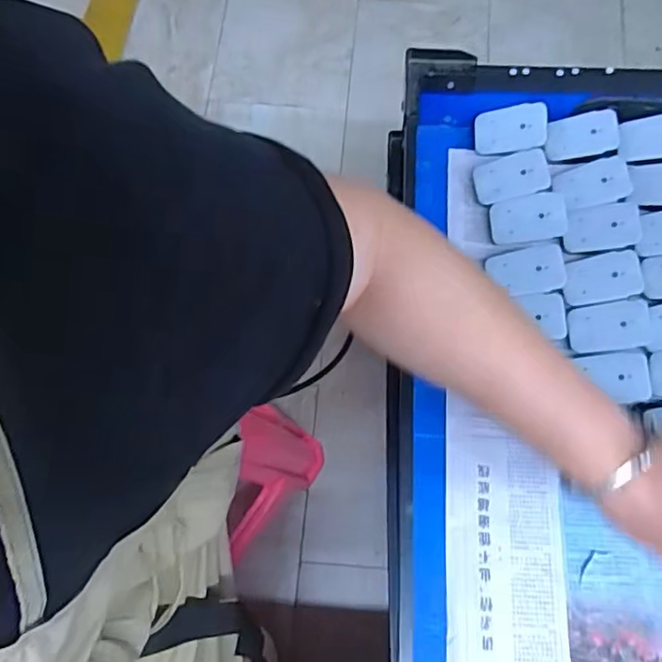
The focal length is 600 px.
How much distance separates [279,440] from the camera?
83.9cm

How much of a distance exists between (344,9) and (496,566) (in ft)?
4.22

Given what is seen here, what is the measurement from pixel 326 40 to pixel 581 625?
1.26 meters

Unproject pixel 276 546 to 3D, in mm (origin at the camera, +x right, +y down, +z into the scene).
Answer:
(-93, 374, 1039)

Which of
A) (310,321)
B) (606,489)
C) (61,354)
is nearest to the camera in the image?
(61,354)

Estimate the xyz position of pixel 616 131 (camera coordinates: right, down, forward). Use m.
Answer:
(0.274, -0.191, 0.563)

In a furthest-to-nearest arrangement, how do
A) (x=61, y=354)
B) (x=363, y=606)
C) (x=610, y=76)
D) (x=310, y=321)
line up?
1. (x=363, y=606)
2. (x=610, y=76)
3. (x=310, y=321)
4. (x=61, y=354)

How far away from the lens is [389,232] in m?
0.31

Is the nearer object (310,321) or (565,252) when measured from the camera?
(310,321)

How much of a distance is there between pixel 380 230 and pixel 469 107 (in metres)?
0.35

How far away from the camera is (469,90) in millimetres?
571

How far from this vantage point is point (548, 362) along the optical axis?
0.33m

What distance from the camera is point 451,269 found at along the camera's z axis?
0.32 meters

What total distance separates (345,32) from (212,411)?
4.267 ft

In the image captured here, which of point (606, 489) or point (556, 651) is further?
point (556, 651)

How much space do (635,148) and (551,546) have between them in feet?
1.27

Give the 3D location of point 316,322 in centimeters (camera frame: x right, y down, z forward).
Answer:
(-0.7, -0.4, 28.4)

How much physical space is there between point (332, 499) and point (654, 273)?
67.1cm

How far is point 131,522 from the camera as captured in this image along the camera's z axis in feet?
0.82

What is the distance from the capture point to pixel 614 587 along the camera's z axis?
0.48 metres

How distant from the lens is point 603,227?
554mm

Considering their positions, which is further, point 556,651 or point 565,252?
point 565,252

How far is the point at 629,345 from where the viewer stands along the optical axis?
51.9cm
